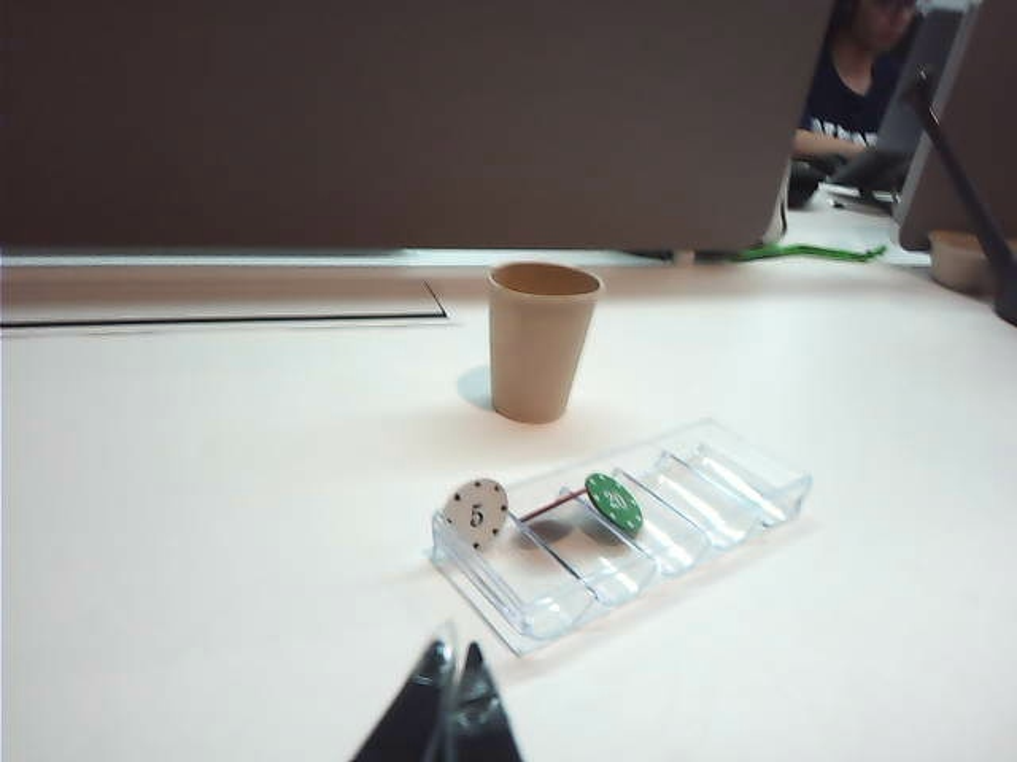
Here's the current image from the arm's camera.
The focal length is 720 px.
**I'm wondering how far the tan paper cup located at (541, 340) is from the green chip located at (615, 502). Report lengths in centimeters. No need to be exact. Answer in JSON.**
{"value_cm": 12}

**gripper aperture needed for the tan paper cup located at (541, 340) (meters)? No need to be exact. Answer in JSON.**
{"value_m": 0.06}

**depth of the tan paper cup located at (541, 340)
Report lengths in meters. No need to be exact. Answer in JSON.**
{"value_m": 0.44}

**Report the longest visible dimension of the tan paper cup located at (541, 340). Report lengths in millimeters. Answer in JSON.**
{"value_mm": 109}

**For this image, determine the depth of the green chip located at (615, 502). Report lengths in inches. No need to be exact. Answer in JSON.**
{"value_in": 15}

